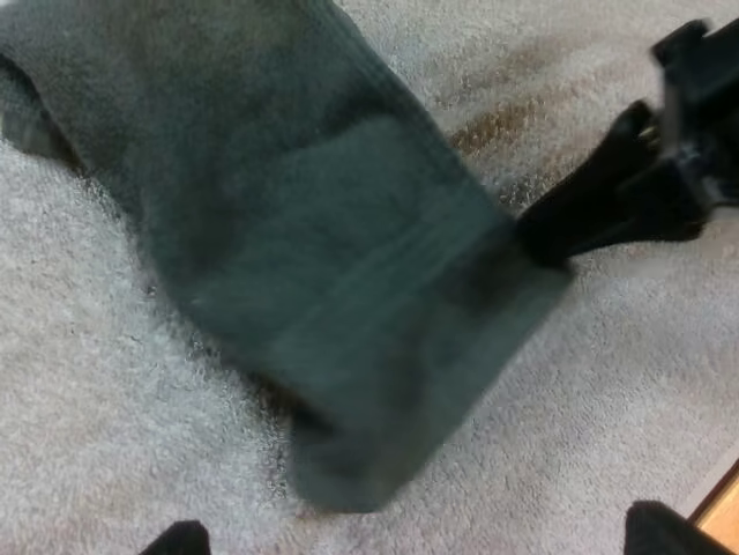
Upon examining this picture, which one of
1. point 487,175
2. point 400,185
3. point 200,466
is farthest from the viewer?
point 487,175

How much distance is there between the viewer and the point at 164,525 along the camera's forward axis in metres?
0.254

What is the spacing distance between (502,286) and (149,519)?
0.584 ft

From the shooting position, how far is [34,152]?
11.35 inches

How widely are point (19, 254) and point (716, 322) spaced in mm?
334

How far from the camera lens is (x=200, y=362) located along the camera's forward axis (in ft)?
0.914

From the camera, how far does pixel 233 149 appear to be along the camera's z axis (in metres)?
0.278

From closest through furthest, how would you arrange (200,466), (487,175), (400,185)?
(200,466) < (400,185) < (487,175)

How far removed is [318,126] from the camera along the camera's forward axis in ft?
0.961

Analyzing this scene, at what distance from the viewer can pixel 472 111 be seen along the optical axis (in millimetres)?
371

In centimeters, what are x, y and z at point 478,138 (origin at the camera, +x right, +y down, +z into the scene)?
(4.9, -7.9, 36.6)

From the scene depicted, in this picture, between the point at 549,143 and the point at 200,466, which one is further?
the point at 549,143

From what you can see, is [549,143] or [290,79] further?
[549,143]

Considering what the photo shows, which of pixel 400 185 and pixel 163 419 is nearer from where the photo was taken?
pixel 163 419

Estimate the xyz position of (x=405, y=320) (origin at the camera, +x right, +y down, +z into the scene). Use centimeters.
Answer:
(0.8, 1.2, 26.3)

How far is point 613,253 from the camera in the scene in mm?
368

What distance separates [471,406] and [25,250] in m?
0.191

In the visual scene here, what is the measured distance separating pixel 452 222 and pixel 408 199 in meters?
0.025

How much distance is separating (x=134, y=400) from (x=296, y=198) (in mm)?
99

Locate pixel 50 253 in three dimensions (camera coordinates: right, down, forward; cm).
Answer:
(-13.0, -1.4, 27.6)

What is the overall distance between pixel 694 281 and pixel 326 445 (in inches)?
8.86

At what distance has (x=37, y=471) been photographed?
0.247 metres

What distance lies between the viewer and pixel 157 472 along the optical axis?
0.259 m
